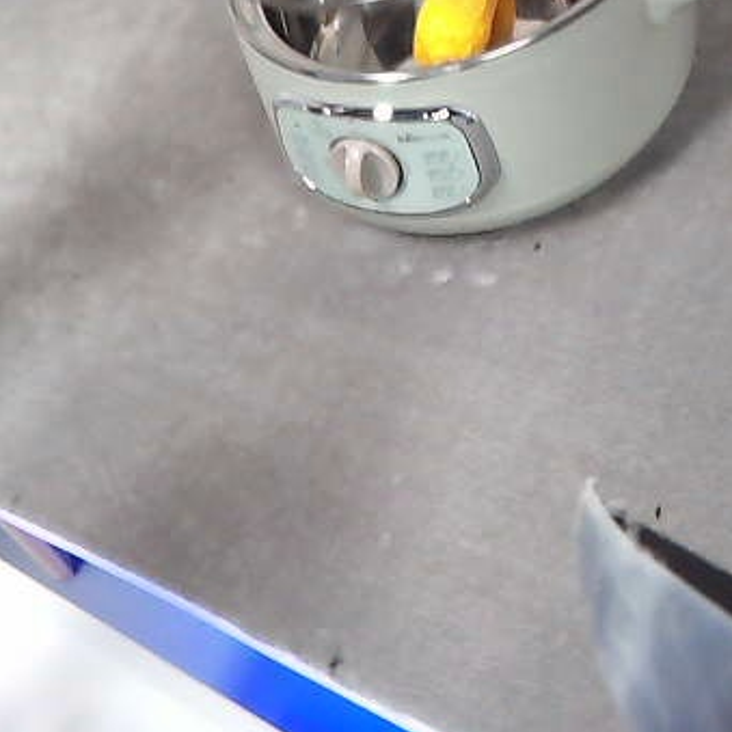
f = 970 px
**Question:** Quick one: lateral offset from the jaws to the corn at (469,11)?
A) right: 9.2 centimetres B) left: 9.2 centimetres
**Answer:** A

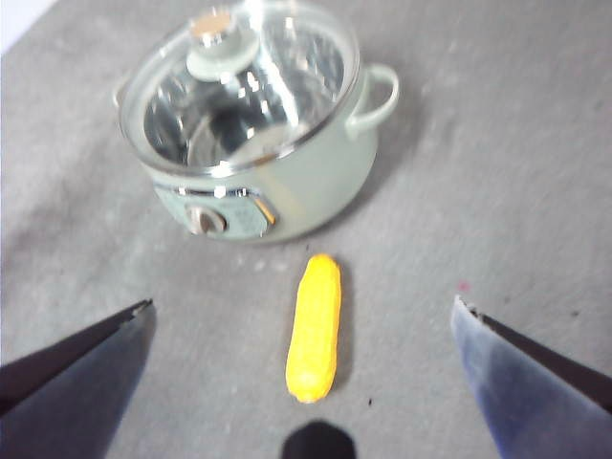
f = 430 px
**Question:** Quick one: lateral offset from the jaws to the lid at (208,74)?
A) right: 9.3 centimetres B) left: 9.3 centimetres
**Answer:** B

